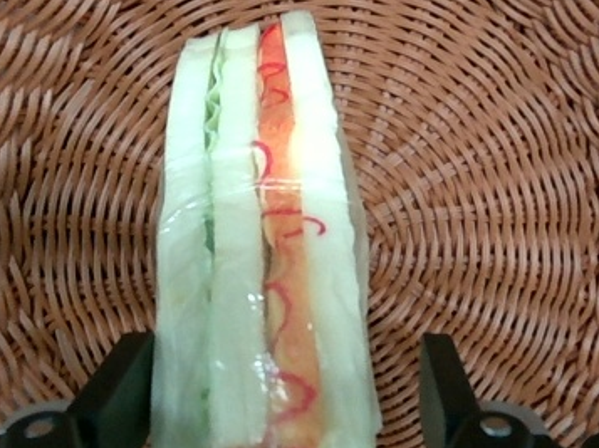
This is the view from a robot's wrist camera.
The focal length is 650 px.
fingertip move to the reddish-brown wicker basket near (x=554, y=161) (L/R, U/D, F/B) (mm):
right by 96, up by 33, forward by 95
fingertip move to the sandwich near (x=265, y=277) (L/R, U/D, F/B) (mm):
left by 5, up by 24, back by 5
